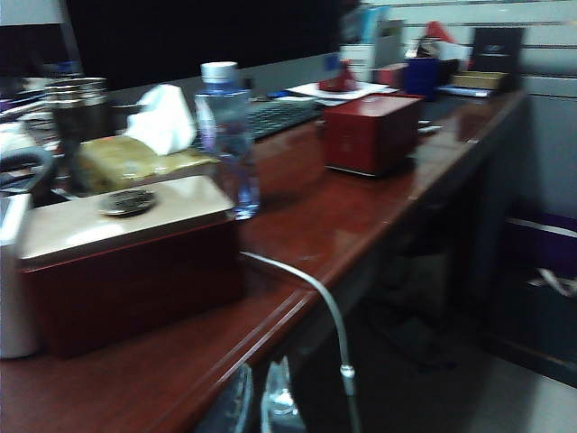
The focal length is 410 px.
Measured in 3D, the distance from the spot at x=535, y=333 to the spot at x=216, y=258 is 110 cm.
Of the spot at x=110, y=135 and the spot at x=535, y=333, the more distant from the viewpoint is the spot at x=535, y=333.
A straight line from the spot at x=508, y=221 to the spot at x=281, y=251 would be 93 cm long.
